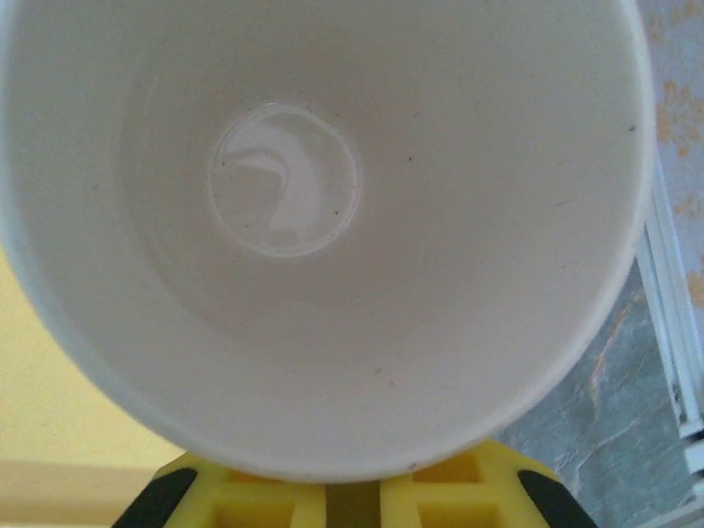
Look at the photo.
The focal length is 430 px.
Question: What's the camera's distance to the surface at (47, 432)? A rough figure will do.
Answer: About 231 mm.

Question: What's the camera's distance to the surface at (286, 240)? A rough figure will do.
Answer: About 143 mm.

Question: What's the camera's distance to the surface at (549, 102)? A rough figure will do.
Answer: About 76 mm.

Question: What's the camera's distance to the surface at (602, 65)? A rough figure will do.
Answer: About 65 mm.

Question: What's the camera's distance to the surface at (658, 84)? A rough figure will do.
Answer: About 340 mm.

Question: What's the camera's distance to the surface at (592, 182)? A rough figure will do.
Answer: About 69 mm.

Question: What distance is there between the surface at (549, 102) and the surface at (658, 84)? A rough figure will do.
Answer: They're about 353 mm apart.

